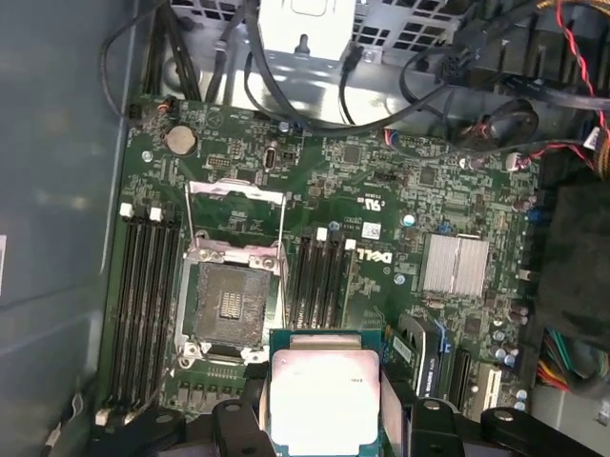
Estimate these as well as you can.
In this picture, how far from the camera is the surface at (109, 367)?
a: 11.0 inches b: 34.8 inches c: 19.6 inches d: 61.9 inches

a

Find the distance between the open socket at (230, 300) and the camera.
a: 41.3 inches b: 21.2 inches c: 10.9 inches d: 5.6 inches

c

Estimate the distance between the camera and the cpu at (324, 401).
a: 21.9 inches b: 11.1 inches c: 5.6 inches d: 43.5 inches

c

How far does the camera sit from the surface at (460, 229)?
a: 11.2 inches b: 6.5 inches c: 3.8 inches d: 2.2 inches

a

Tell me how far into the scene the surface at (76, 151) sits, measured from the camera.
a: 15.2 inches b: 8.6 inches

b

